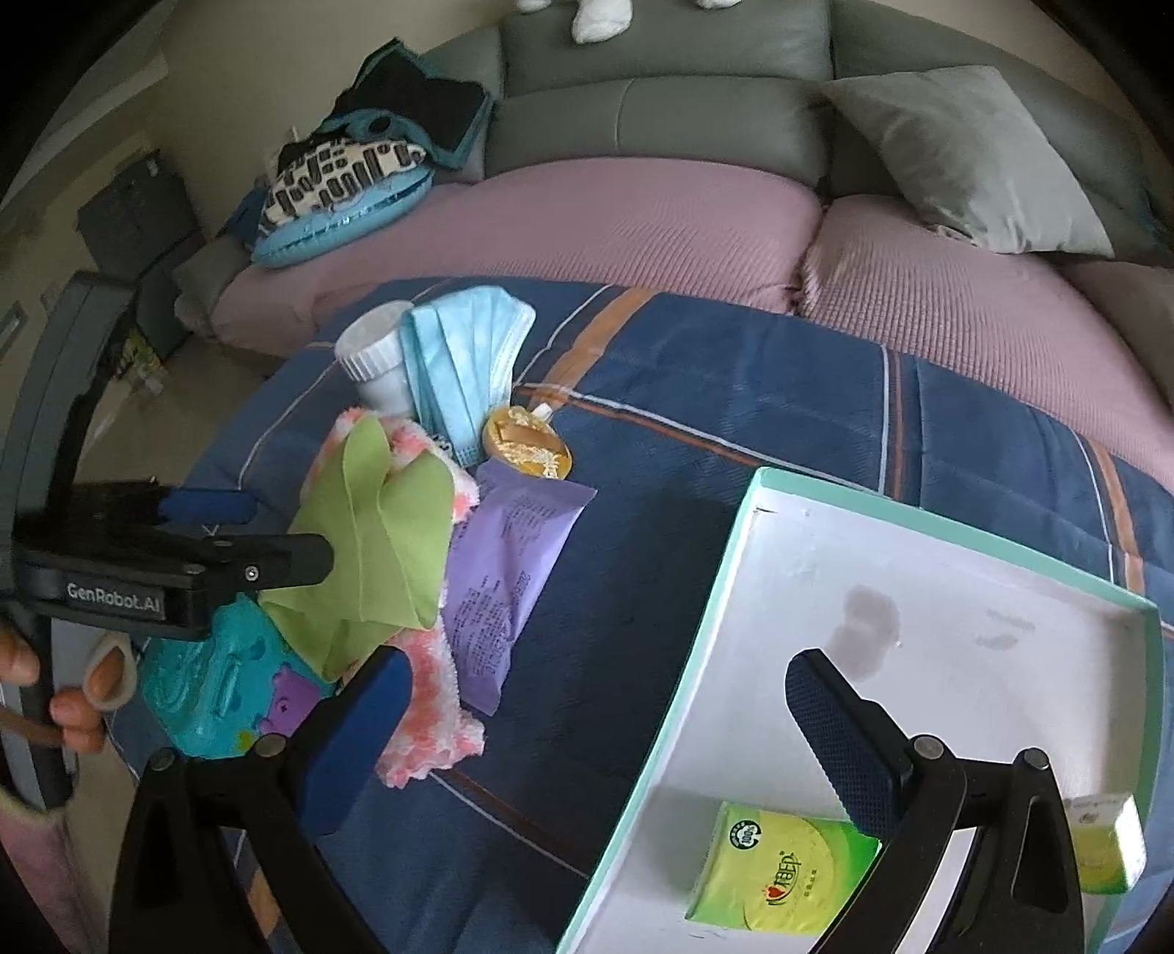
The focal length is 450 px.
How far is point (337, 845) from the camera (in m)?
0.146
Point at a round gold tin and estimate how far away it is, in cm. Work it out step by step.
Location: (527, 444)
Opposite edges: (486, 421), (572, 464)
Span in pixels = √((572 − 486)² + (464 − 421)²) = 96 px
Real span ≈ 5.2 cm
Depth = focal length × real span / span in pixels = 450 × 5.2 / 96 = 24.4 cm
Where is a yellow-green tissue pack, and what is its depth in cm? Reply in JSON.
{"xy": [784, 873], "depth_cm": 10.6}
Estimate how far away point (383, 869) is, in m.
0.140
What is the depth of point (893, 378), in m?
0.248
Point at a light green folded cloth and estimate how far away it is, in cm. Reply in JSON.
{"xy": [381, 558], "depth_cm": 14.9}
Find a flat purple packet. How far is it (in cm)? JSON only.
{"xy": [506, 573], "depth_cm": 18.0}
